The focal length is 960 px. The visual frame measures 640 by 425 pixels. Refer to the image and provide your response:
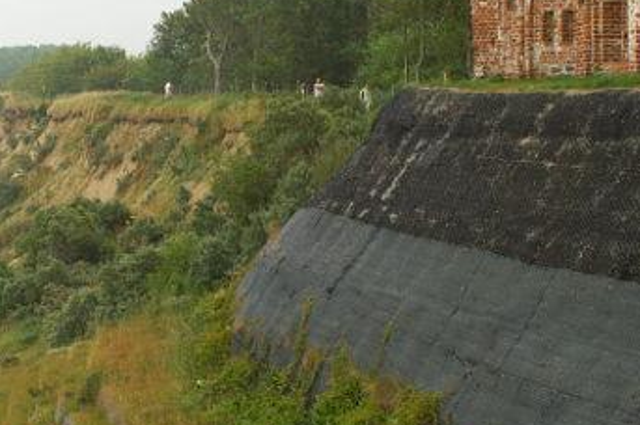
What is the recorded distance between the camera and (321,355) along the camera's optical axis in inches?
638

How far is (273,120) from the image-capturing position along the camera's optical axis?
90.2 feet

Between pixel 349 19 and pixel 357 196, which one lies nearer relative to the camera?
pixel 357 196

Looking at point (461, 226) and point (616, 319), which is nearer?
point (616, 319)

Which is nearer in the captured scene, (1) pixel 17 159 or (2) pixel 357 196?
(2) pixel 357 196

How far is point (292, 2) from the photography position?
163ft

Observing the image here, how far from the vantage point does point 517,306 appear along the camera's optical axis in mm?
13488

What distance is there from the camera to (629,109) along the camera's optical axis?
1433 centimetres

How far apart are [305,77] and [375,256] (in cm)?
3570

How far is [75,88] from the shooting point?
241 feet

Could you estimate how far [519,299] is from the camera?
44.5 ft

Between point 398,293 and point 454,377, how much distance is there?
105 inches

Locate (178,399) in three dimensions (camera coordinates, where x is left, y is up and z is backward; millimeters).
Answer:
(2574, -3368, -17578)

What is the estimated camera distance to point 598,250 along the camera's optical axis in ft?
42.6

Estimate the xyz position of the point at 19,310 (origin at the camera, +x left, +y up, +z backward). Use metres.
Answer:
(9.58, -3.14, -30.34)

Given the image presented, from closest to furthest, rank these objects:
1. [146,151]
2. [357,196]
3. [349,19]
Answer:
1. [357,196]
2. [146,151]
3. [349,19]

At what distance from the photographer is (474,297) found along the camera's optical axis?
14298 mm

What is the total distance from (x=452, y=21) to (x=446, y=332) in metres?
22.7

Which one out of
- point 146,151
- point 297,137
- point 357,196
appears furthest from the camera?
point 146,151

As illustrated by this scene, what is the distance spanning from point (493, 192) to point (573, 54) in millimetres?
9315

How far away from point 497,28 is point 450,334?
13.1 m

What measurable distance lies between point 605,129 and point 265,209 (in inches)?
466

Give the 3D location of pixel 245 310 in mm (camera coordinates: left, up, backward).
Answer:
(1527, -1968, -19699)
